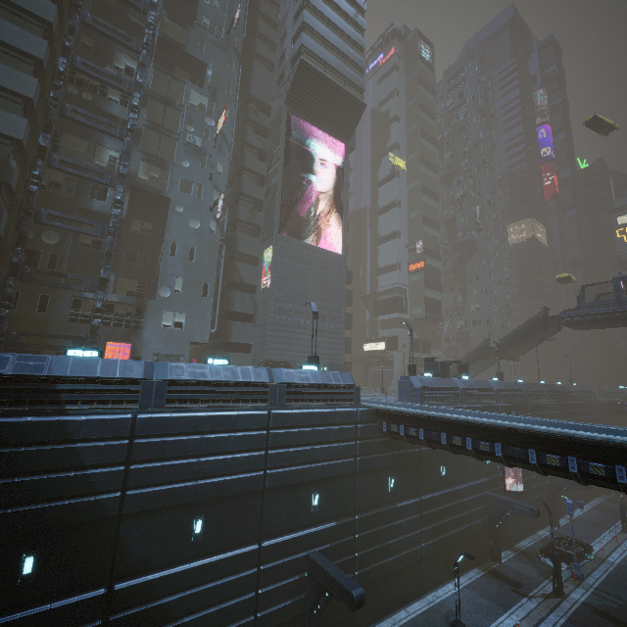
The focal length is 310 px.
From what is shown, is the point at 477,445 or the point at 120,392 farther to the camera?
the point at 477,445

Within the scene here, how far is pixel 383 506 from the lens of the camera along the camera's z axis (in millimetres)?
19781

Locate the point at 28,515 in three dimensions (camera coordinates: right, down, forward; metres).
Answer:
(-9.43, 6.70, 10.38)

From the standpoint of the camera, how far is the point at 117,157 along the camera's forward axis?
24922mm

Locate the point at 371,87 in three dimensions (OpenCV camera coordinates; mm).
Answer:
(12632, -48936, 67938)

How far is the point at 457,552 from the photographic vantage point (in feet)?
75.8

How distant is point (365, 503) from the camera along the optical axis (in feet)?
61.8

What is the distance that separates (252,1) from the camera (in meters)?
36.8

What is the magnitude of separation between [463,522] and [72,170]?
124 ft

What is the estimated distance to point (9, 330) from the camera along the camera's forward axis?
18578 millimetres

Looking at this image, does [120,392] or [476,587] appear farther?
[476,587]

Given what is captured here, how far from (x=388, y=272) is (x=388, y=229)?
8162 mm

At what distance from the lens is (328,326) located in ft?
108

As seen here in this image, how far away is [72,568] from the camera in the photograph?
1097 cm

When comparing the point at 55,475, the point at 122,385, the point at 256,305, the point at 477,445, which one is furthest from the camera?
the point at 256,305

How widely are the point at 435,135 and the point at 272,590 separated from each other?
240 ft

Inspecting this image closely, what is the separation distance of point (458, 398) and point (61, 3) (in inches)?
1673

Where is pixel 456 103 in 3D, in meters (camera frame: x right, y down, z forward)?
(33.62, -49.56, 73.94)

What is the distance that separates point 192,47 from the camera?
30.0 m

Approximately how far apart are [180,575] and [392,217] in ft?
184

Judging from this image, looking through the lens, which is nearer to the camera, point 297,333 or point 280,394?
point 280,394

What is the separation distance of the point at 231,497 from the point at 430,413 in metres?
10.5

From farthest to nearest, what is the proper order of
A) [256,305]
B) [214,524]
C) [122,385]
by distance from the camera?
[256,305]
[214,524]
[122,385]
